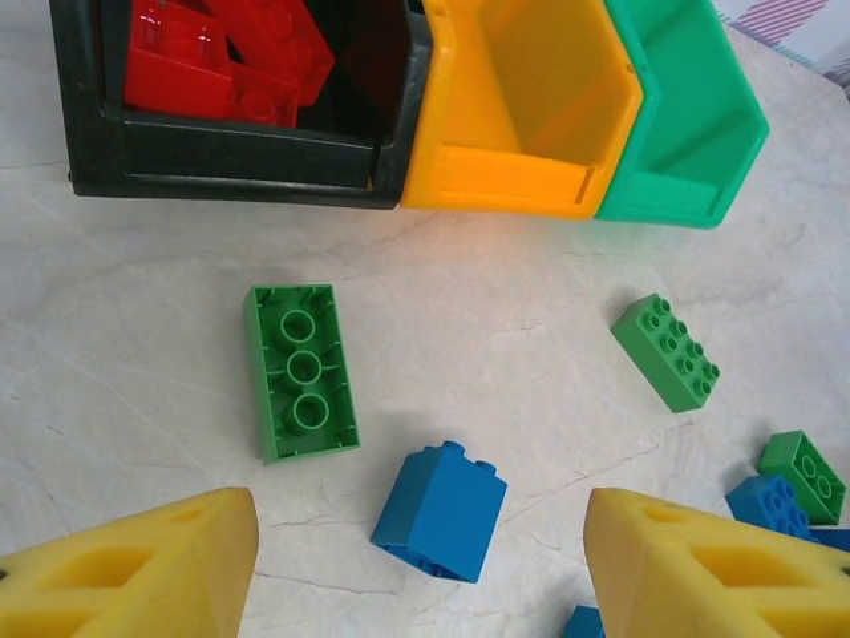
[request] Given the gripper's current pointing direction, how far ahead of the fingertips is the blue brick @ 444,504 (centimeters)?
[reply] 7.2 centimeters in the pointing direction.
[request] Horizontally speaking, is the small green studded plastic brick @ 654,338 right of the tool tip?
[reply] yes
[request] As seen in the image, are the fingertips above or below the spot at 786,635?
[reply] In the image, the fingertips are above the spot at 786,635.
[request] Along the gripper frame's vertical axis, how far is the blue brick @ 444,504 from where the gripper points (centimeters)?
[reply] The TCP, moving up or down in gripper coordinates to center on the blue brick @ 444,504, needs to go 6.9 centimeters down.
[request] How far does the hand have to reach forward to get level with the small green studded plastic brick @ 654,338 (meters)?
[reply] Something like 0.191 meters.
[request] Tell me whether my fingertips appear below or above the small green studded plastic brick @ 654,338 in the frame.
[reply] The fingertips appear below the small green studded plastic brick @ 654,338 in the frame.
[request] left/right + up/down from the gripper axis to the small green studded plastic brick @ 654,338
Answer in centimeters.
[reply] The gripper should go 13.3 centimeters to the right and 6.5 centimeters down.
